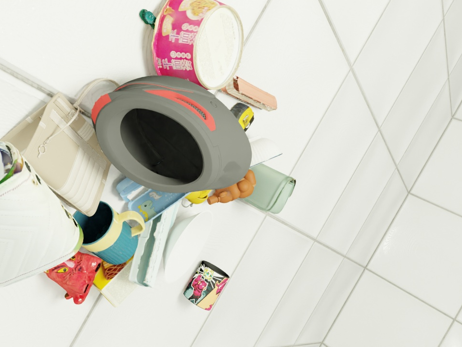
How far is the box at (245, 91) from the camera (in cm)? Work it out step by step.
Edges: (227, 83), (276, 109)
Actual size ≈ 12.0 cm
Apparent size = √((276 − 227)² + (109 − 83)²) = 55 px
Focal length ≈ 440 px
Distance = focal length × actual size / apparent size = 440 × 12.0 / 55 = 96.0 cm
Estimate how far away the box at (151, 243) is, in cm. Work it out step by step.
Edges: (178, 200), (149, 287)
Actual size ≈ 17.6 cm
Apparent size = √((178 − 149)² + (287 − 200)²) = 92 px
Distance = focal length × actual size / apparent size = 440 × 17.6 / 92 = 84.2 cm
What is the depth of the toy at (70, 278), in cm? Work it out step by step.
Edges: (62, 288), (99, 257)
Actual size ≈ 8.6 cm
Apparent size = √((99 − 62)² + (288 − 257)²) = 48 px
Distance = focal length × actual size / apparent size = 440 × 8.6 / 48 = 78.8 cm
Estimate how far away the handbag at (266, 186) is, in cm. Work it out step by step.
Edges: (250, 168), (294, 188)
Actual size ≈ 12.1 cm
Apparent size = √((294 − 250)² + (188 − 168)²) = 48 px
Distance = focal length × actual size / apparent size = 440 × 12.1 / 48 = 110.9 cm
